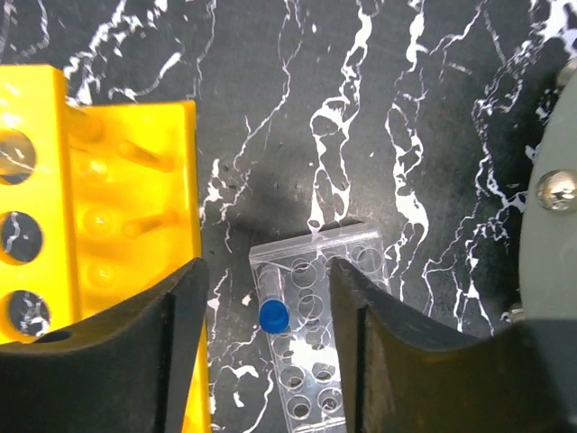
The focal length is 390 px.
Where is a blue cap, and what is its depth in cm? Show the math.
Location: (274, 313)
Edge pixels: (259, 316), (288, 316)
Span in pixels = 288 − 259 = 29 px
Actual span ≈ 1.8 cm
Depth = focal length × actual span / span in pixels = 390 × 1.8 / 29 = 24.2 cm
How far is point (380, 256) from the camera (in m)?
0.245
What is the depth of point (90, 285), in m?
0.232
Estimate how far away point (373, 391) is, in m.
0.083
